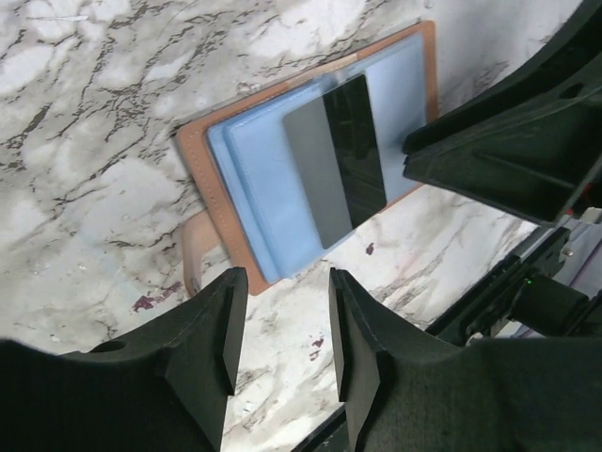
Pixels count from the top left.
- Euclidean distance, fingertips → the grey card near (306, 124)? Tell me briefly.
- The gap between the jaw tips and the grey card near (306, 124) is about 78 mm.
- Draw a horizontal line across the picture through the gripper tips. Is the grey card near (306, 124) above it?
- Yes.
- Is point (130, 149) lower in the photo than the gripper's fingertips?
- No.
